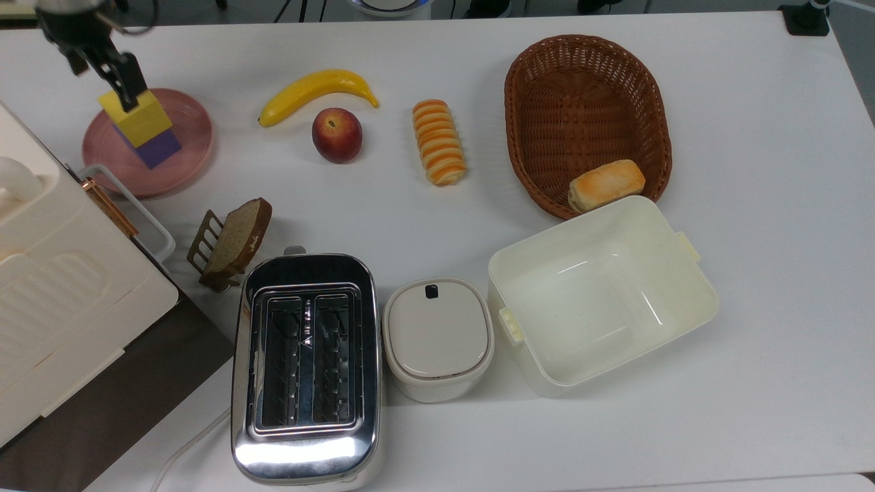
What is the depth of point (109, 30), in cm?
71.7
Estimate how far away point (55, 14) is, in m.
0.664
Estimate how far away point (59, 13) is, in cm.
66.4
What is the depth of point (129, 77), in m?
0.740
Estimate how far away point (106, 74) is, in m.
0.750
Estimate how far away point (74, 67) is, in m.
0.807
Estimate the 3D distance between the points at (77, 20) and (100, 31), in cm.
3.1
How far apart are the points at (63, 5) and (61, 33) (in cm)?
4.9
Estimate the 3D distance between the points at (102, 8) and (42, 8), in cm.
5.9
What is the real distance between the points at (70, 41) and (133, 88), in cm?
8.4
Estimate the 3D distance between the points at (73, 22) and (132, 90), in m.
0.102
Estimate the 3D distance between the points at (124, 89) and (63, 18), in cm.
10.2
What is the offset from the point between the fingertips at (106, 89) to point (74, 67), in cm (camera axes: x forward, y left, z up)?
-1.0, 3.7, 2.6
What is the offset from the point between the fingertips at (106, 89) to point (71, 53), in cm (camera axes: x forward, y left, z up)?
-2.6, 3.1, 3.9
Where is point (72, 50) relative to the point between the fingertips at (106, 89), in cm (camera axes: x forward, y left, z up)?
-2.8, 2.8, 4.2
